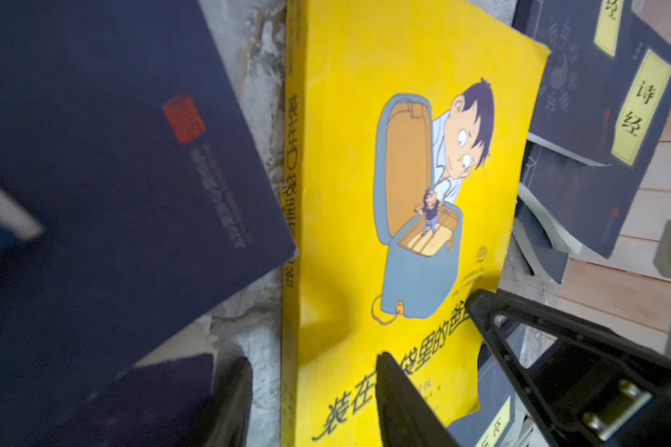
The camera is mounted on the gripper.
vertical gripper-frame offset to the dark book seen at column 88, row 106? Round it.
=> up 8 centimeters
Give the sideways, vertical and forward/back distances from the fingertips to the bright yellow cartoon book seen at column 412, row 78. Round it.
=> right 4 centimeters, up 9 centimeters, forward 4 centimeters
Left or right of the gripper: the dark book seen at column 88, row 106?
=> left
What's the distance to the dark book seen at column 88, row 106 from the camera position? Round it.
=> 5 centimeters
